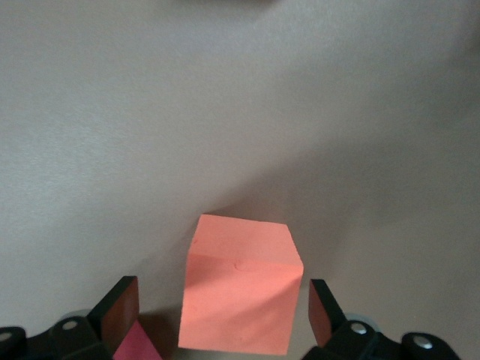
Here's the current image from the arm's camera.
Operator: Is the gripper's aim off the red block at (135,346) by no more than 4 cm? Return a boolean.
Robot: false
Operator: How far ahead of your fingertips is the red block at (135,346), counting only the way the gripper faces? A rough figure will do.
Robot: Around 0.04 m to go.
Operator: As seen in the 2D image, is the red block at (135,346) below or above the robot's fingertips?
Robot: The red block at (135,346) appears below the robot's fingertips in the 2D image.
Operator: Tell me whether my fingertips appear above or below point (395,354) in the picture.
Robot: In the picture, the fingertips are above point (395,354).
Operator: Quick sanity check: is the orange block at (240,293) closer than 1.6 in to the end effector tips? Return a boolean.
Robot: true
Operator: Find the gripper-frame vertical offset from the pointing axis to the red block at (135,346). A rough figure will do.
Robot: The gripper should go 0.06 m down.
